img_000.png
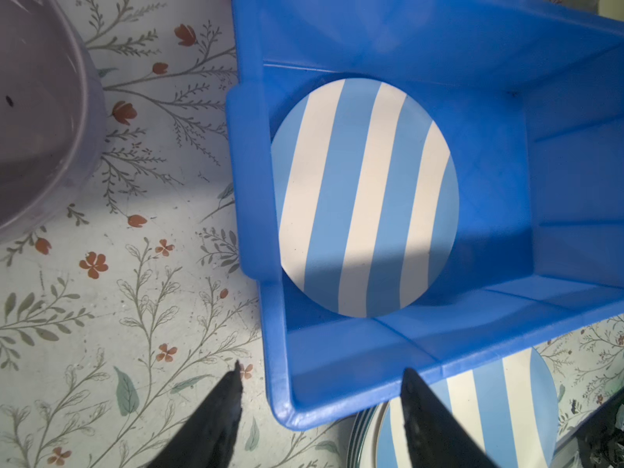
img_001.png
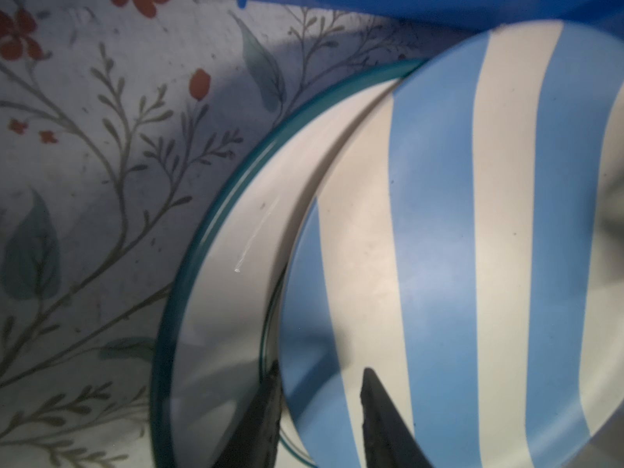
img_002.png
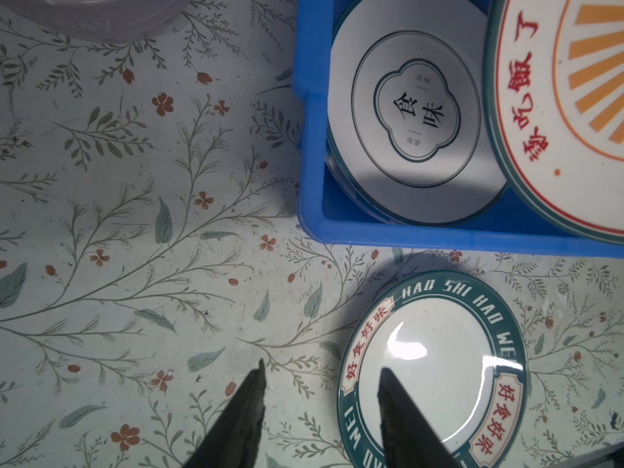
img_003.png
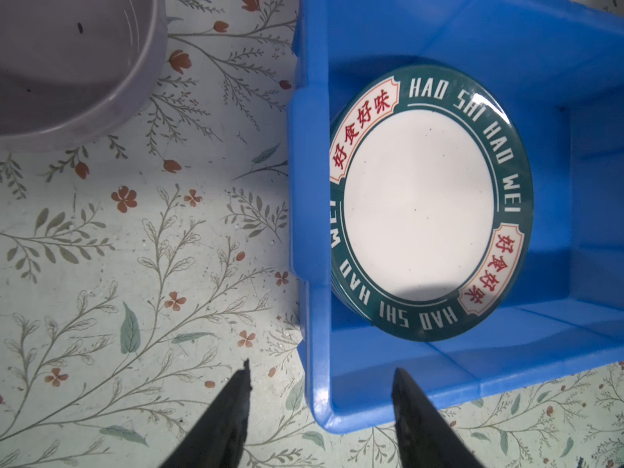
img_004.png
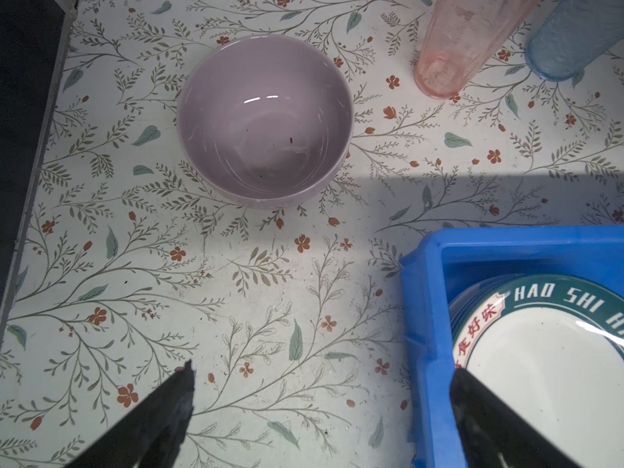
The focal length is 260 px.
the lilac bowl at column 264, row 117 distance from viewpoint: 0.302 m
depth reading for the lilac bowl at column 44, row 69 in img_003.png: 0.181 m
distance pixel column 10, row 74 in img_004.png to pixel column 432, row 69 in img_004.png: 0.485 m
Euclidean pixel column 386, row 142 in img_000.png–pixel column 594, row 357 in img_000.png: 0.441 m
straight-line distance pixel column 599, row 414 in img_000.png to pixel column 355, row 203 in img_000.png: 0.491 m
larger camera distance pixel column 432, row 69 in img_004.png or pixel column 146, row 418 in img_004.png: Pixel column 432, row 69 in img_004.png
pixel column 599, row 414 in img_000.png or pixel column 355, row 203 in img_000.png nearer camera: Pixel column 355, row 203 in img_000.png
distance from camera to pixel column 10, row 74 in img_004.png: 0.319 m
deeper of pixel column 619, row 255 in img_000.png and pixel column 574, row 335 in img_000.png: Pixel column 574, row 335 in img_000.png
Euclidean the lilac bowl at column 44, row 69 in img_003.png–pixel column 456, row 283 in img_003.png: 0.340 m
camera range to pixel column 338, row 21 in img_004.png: 0.334 m
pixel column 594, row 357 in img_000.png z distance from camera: 0.373 m
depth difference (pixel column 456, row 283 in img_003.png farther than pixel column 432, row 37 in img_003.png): 0.039 m
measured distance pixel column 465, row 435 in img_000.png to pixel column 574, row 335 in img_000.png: 0.454 m
